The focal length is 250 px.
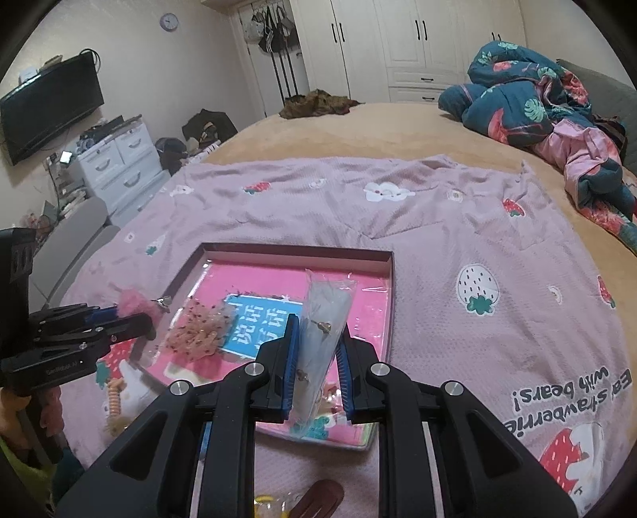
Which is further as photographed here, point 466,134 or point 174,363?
point 466,134

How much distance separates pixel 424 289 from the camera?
0.275 meters

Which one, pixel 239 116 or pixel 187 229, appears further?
pixel 239 116

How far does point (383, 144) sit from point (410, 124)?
1.068ft

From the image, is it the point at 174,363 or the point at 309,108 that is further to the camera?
the point at 309,108

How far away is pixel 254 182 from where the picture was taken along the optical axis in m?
0.563

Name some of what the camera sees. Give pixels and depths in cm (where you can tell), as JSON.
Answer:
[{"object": "pompom", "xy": [133, 301], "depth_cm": 15.6}, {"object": "box", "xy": [298, 249], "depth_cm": 33.2}, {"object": "clear earring packet", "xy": [324, 307]}, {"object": "spiral hair tie", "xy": [115, 399]}, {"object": "brown clip", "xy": [318, 498]}, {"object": "bow", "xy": [199, 331], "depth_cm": 25.6}]

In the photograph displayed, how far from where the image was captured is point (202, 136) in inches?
69.77

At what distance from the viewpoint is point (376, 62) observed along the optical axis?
1708 mm

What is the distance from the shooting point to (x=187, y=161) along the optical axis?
4.828 feet

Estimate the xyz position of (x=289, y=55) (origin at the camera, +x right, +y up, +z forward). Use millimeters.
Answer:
(-335, 2570, 2220)

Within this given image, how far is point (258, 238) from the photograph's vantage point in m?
0.401

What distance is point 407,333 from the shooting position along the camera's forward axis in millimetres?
243

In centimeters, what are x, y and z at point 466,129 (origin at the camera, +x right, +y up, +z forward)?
(64.3, 56.7, 78.6)

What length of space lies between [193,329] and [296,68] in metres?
3.266

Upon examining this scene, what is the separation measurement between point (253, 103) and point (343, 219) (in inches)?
130.91

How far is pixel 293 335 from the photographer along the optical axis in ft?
0.331

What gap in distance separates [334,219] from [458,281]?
0.715 ft
